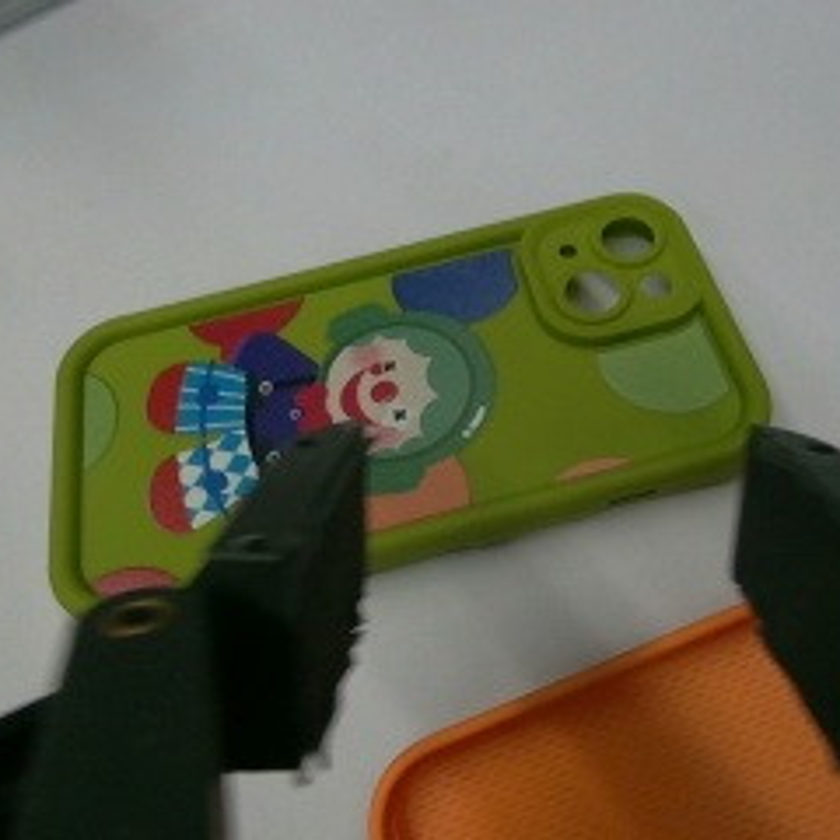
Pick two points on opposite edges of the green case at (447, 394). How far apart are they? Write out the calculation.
Real size ≈ 14.9 cm
Edges: (55, 492), (734, 323)
Apparent size = √((734 - 55)² + (492 - 323)²) = 700 px
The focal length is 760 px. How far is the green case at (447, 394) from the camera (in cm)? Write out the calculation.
Depth = focal length × real size / apparent size = 760 × 14.9 / 700 = 16.2 cm
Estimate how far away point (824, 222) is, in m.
0.192
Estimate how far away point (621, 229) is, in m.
0.184
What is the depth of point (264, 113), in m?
0.232
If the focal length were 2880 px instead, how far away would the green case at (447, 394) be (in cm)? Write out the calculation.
Depth = focal length × real size / apparent size = 2880 × 14.9 / 700 = 61.3 cm
